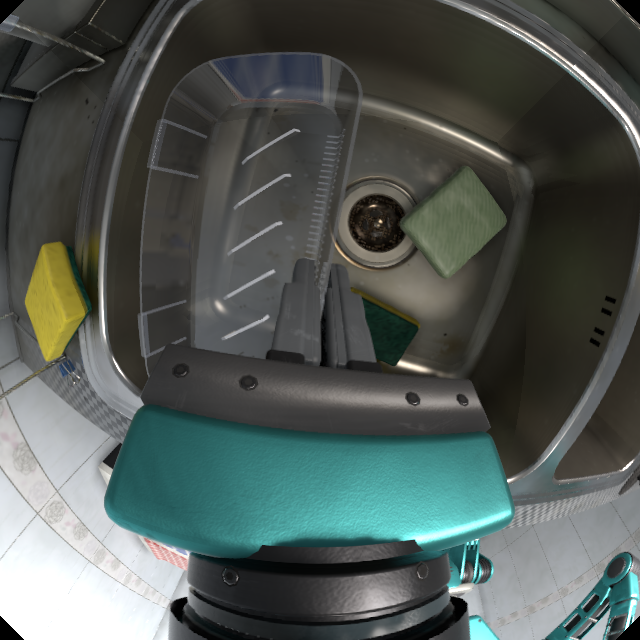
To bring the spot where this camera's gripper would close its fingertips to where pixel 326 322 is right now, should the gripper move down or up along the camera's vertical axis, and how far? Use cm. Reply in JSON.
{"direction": "down", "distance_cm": 2.3}

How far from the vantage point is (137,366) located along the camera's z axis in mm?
186

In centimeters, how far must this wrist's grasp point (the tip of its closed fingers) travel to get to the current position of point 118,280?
15.5

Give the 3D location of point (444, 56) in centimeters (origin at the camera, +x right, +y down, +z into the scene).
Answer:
(10.4, -21.9, 12.1)

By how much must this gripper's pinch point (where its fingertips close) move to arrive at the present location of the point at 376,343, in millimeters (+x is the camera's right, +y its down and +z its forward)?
(68, 50, 151)

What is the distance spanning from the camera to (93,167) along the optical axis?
114 mm

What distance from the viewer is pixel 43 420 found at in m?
0.25

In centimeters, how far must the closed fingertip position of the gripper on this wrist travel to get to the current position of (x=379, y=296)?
17.9

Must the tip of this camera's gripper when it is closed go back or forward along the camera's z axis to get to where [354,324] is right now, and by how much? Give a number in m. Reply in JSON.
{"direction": "back", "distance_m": 0.050}

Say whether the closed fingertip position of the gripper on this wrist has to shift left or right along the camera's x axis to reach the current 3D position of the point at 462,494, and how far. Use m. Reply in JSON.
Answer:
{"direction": "right", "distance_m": 0.034}

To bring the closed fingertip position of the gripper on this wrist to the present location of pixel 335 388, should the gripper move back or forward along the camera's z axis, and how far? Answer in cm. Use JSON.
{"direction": "back", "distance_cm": 8.7}

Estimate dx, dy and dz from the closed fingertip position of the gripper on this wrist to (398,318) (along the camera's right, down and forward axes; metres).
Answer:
(0.091, 0.020, 0.139)

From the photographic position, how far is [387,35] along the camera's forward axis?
0.12 meters

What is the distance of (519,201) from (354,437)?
1.217 ft

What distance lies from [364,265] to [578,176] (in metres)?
0.29

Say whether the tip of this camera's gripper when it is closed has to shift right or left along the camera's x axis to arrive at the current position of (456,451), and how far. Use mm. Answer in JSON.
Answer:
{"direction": "right", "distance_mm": 35}

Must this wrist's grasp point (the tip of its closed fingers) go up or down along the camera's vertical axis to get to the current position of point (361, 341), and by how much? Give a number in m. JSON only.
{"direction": "down", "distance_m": 0.030}

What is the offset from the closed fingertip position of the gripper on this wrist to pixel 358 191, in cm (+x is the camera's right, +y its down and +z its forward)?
(4.6, -12.7, 12.5)

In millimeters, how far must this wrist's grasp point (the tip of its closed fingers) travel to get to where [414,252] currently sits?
192

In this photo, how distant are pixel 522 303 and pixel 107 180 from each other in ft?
1.36
